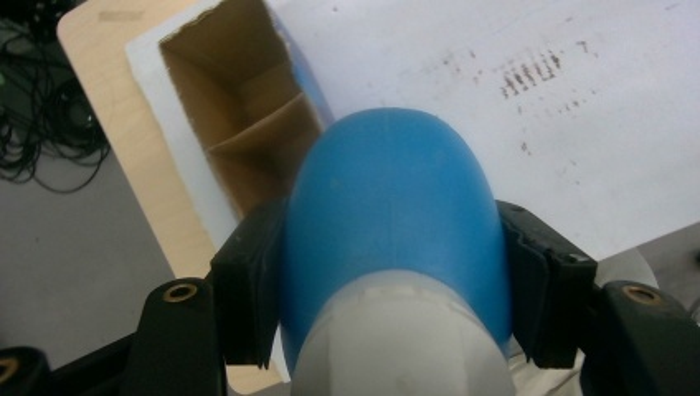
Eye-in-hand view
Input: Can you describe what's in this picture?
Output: A black gripper holds a rounded blue object with a whitish end above a table covered by a marked white sheet, with an open cardboard box beside it and dark cables on the floor.
Input: Can you tell me whether the carton at (240,139) or the bottle at (397,223) is closer to the camera?
Output: bottle
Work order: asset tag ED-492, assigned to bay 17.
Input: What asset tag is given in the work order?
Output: The asset tag is ED-492.
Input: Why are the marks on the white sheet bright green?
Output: The marks on the sheet aren't green; they are brown.
Input: distance from camera to the point at (180,175)? (Unit: cm)
Output: 48.9
Input: The point at (35,230) is how far from the camera? (Unit: cm)
Output: 129.6
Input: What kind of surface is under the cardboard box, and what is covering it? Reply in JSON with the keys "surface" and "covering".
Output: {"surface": "light wooden tabletop", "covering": "white sheet"}
